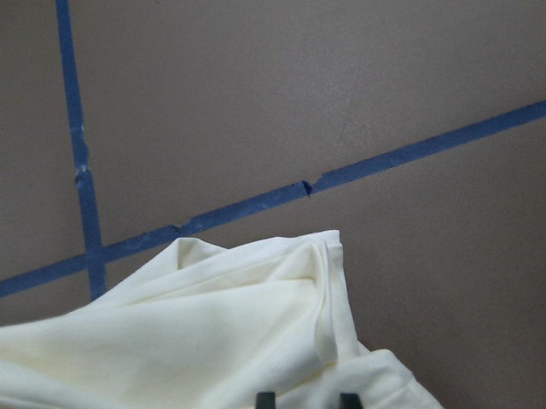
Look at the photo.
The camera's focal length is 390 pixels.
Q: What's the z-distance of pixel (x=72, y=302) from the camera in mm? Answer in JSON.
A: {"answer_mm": 215}
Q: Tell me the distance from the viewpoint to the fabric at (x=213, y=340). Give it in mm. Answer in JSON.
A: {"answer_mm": 178}
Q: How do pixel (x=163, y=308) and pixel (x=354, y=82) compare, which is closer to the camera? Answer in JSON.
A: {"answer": "pixel (x=163, y=308)"}
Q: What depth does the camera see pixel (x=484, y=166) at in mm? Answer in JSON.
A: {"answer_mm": 217}
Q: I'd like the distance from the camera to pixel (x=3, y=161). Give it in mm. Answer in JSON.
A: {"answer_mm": 258}
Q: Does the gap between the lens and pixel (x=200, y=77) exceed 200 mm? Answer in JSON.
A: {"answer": true}
